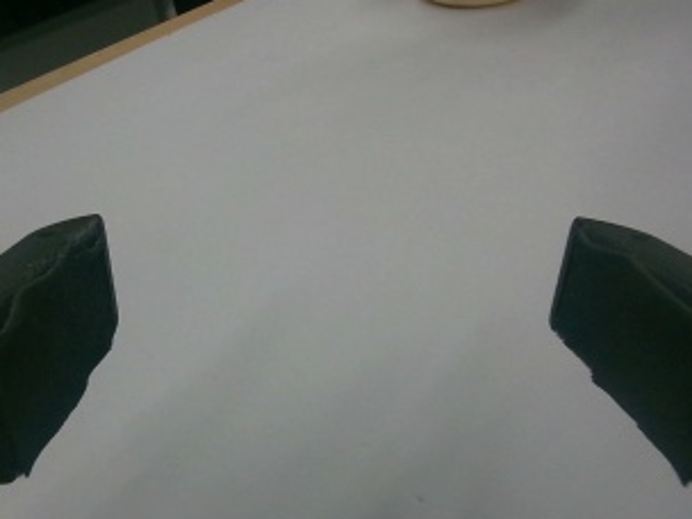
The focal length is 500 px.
Query: I need the actual distance from pixel column 208, row 112 to pixel column 319, row 458, not the on-screen one. In cm, please. Leave out the unit.
Result: 25.3
Query: Compare the depth of pixel column 231, row 397 and pixel column 208, row 112; which is closer to the camera?
Result: pixel column 231, row 397
Query: Which one's nearer, pixel column 319, row 458 or pixel column 176, row 379?
Result: pixel column 319, row 458
Query: Which is nearer to us in this shot, pixel column 139, row 23 or pixel column 622, row 146?
Result: pixel column 622, row 146
Query: Give me the depth of pixel column 376, row 508. In cm, please. Leave out the unit.
Result: 14.0
